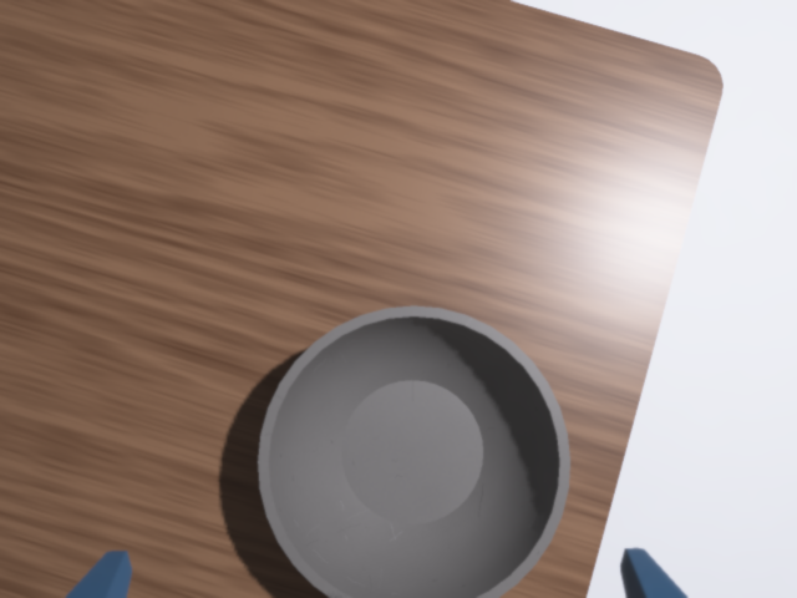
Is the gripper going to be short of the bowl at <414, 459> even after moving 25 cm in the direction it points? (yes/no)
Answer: No
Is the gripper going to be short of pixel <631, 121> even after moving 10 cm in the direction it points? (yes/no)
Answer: Yes
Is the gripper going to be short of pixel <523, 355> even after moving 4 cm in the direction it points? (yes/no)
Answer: Yes
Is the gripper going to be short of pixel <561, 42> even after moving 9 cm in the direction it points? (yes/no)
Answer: Yes
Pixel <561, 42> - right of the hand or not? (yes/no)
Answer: Yes
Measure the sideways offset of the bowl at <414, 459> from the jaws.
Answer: Right 1.0 cm
